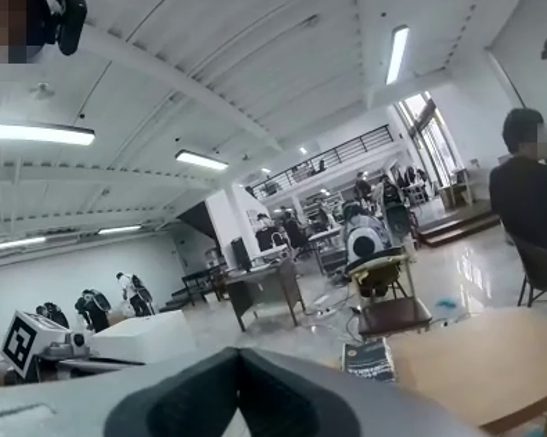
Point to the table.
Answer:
(493, 368)

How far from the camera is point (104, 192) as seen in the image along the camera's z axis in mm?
3112

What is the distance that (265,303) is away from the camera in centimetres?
266.0

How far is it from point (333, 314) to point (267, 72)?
117.18 inches

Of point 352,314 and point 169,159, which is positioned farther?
point 169,159

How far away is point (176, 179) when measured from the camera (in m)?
4.000

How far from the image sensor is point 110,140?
211.3cm

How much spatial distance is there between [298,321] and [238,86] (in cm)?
298.3

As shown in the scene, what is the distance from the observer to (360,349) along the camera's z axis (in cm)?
71.6

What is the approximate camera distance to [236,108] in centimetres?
277.0

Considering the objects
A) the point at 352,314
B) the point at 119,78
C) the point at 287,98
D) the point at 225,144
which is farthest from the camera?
the point at 225,144

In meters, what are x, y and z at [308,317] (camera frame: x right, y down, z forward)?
(0.447, 1.185, 2.369)

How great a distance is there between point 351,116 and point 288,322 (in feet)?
12.698

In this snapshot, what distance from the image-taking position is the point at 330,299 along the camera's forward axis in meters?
2.695

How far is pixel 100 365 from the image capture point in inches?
5.74

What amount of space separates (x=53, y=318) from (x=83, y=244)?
1.826 metres

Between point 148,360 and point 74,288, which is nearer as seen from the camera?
point 148,360

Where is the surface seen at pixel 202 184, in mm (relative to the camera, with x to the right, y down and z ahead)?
(-1615, -814, 4649)
